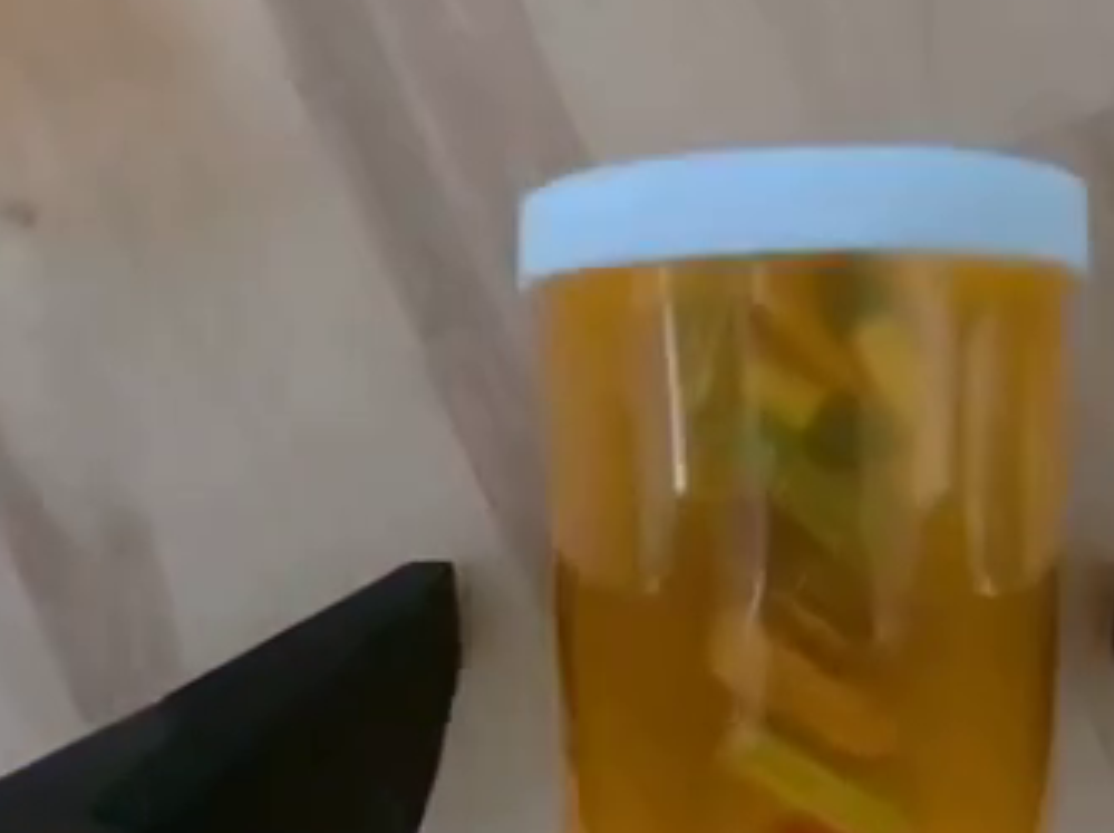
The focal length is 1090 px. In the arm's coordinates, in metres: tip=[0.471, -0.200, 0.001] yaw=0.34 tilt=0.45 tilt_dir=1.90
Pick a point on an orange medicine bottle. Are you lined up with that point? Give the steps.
Orange medicine bottle: at (801, 664)
Where the gripper would land: (793, 613)
Error right in the image ≈ -0.002 m
Error up in the image ≈ -0.002 m
Image right, in the arm's axes = (cos(yaw), sin(yaw)) = (cos(0.34), sin(0.34)) = (0.943, 0.333)
Image up, in the arm's axes = (-sin(yaw), cos(yaw)) = (-0.333, 0.943)
Move = error right * image right + error up * image up = -0.002 * (0.943, 0.333) + (-0.002) * (-0.333, 0.943) = (-0.001, -0.003) m
Target = tip + move = (0.471, -0.200) + (-0.001, -0.003) = (0.470, -0.203) m
Length of the move = sqrt((-0.001)^2 + (-0.003)^2) = 0.003 m
Lined up (within 0.02 m)? 0.003 < 0.02, so yes
